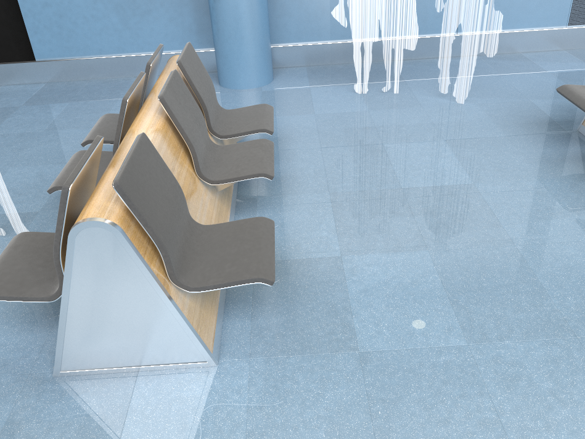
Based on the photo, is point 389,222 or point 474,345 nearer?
point 474,345

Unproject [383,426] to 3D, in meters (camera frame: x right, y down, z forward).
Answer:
(0.35, 0.80, 2.11)

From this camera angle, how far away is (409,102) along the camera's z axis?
509 centimetres

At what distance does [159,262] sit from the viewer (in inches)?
88.8

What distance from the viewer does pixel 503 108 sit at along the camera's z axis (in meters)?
4.82

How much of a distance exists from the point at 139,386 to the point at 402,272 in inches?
56.4

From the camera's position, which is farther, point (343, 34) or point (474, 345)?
point (343, 34)

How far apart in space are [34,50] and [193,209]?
4.39 metres

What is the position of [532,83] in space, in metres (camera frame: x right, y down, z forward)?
(2.35, -1.33, 5.34)

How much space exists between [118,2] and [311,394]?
5086 mm

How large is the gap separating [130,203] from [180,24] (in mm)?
4466

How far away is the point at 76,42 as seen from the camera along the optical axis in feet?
19.9

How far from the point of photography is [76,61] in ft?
20.1

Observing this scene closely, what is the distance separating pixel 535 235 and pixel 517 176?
2.41 feet

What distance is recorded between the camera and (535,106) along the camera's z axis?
15.8 feet

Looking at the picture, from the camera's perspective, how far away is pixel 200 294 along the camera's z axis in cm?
254

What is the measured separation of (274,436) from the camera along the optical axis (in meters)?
2.11

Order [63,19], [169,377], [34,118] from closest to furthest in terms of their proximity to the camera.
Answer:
[169,377] < [34,118] < [63,19]

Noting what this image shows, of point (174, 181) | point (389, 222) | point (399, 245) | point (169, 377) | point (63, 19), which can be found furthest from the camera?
point (63, 19)

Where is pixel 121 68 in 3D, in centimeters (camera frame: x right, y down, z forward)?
(-193, -171, 619)

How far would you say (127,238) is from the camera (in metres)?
2.08

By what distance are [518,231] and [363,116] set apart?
80.9 inches
